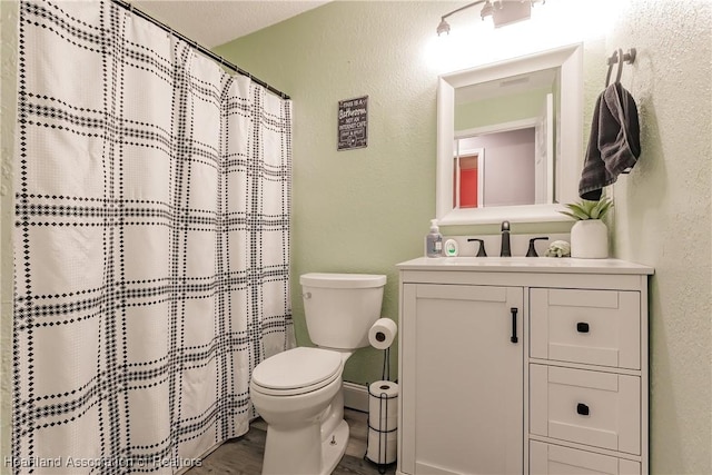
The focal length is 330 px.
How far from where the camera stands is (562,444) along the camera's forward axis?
1.04 metres

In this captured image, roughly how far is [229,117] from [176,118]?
0.32 metres

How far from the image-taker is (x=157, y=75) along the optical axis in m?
1.27

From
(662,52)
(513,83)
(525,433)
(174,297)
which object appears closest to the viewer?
(662,52)

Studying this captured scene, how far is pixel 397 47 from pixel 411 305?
4.66 feet

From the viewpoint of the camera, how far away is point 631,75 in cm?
114

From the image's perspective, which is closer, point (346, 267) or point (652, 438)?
point (652, 438)

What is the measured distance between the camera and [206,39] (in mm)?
2348

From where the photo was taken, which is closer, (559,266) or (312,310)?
(559,266)

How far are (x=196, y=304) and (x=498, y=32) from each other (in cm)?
189

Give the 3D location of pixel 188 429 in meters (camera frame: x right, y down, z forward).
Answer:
(-0.70, 0.80, 1.38)

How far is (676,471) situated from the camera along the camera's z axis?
2.65ft

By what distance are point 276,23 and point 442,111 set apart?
1.34 m

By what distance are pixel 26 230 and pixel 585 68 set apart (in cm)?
212

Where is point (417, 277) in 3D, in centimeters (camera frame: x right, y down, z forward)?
(24, 15, 126)

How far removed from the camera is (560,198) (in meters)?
1.50

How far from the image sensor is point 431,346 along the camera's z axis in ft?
4.04

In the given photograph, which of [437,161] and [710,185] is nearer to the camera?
[710,185]

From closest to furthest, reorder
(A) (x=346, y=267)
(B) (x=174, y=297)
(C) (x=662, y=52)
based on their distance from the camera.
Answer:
(C) (x=662, y=52), (B) (x=174, y=297), (A) (x=346, y=267)

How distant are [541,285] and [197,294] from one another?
4.38ft

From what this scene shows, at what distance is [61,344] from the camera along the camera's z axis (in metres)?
0.96

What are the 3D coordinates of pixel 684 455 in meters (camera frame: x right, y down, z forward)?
(0.77, 0.51, 0.78)

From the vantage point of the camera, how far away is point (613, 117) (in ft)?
3.54
